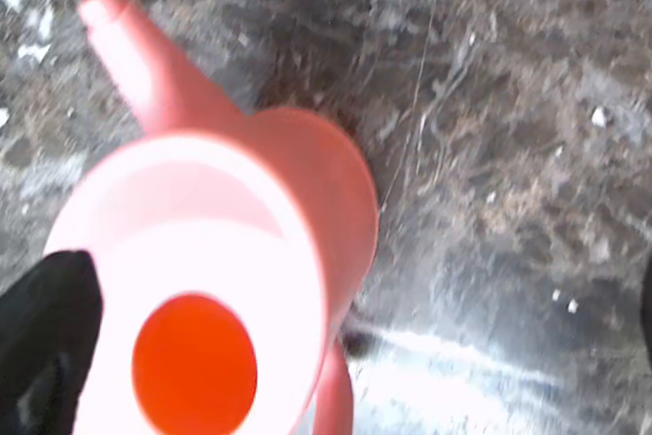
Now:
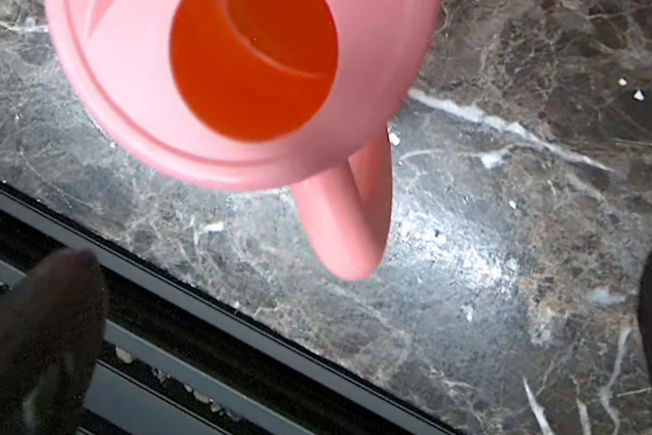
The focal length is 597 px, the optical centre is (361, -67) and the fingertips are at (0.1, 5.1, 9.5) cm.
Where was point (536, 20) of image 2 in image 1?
[471, 247]
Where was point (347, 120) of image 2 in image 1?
[269, 421]
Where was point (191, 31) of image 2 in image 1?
[149, 354]
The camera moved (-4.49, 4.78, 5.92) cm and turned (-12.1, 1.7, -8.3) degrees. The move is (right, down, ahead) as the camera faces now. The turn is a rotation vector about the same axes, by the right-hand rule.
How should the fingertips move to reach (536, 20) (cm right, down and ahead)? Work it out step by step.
Same point in image 1: (471, 247)
Lens distortion: small
With the camera's turn undone = (471, 247) rotated by (12.1, -1.7, 8.3) degrees = (411, 110)
Disparity in x = 411 - 536 = -125 px
Pixels from centre = 411 - 361 = 50 px
Depth = (focal length · move right - pixels from centre · move ahead) / disparity = (597 · (-4.49) - 50 · 5.92) / (-125) = (-2680.53 - 296) / (-125) = -2976.53 / (-125) = 23.8 cm
Right of the camera ≈ 7.0 cm
Down from the camera ≈ 3.2 cm
From the fingertips = (right, down, depth) - fingertips = (7.0, 3.2, 23.8) - (0.1, 5.1, 9.5) = (6.9, -1.9, 14.3) cm
Would closing now pinch that exact spot? no
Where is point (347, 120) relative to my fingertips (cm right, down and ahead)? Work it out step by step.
Same point in image 1: (269, 421)
Lens distortion: small
With the camera's turn undone = (269, 421) rotated by (12.1, -1.7, 8.3) degrees = (211, 225)
Disparity in x = 211 - 347 = -136 px
Pixels from centre = 211 - 361 = -150 px
Depth = (focal length · move right - pixels from centre · move ahead) / disparity = (597 · (-4.49) - (-150) · 5.92) / (-136) = (-2680.53 - (-888)) / (-136) = -1792.53 / (-136) = 13.2 cm
Right of the camera ≈ -0.3 cm
Down from the camera ≈ 3.8 cm
From the fingertips = (right, down, depth) - fingertips = (-0.3, 3.8, 13.2) - (0.1, 5.1, 9.5) = (-0.4, -1.3, 3.7) cm
Would closing now pinch that exact spot? no
